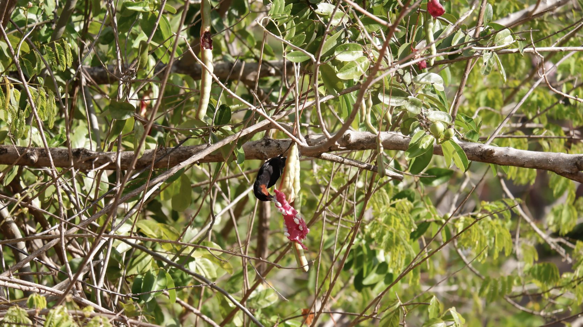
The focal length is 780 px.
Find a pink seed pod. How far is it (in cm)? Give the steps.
Location: (291, 220)
Opposite edges: (277, 190), (306, 249)
Size in pixels = √((306 − 277)² + (249 − 190)²) = 66 px
Real size ≈ 10.7 cm
Depth = focal length × real size ÷ size in pixels = 780 × 10.7 ÷ 66 = 126.5 cm
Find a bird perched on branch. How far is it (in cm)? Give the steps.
Location: (268, 177)
Opposite edges: (257, 198), (280, 155)
Size in pixels = √((280 − 257)² + (198 − 155)²) = 49 px
Real size ≈ 8.1 cm
Depth = focal length × real size ÷ size in pixels = 780 × 8.1 ÷ 49 = 128.9 cm
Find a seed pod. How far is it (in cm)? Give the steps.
Location: (291, 175)
Opposite edges: (289, 202), (294, 143)
Size in pixels = √((294 − 289)² + (202 − 143)²) = 59 px
Real size ≈ 9.5 cm
Depth = focal length × real size ÷ size in pixels = 780 × 9.5 ÷ 59 = 125.6 cm
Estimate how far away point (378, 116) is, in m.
1.551
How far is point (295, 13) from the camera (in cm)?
149.8
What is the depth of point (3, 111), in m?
1.546
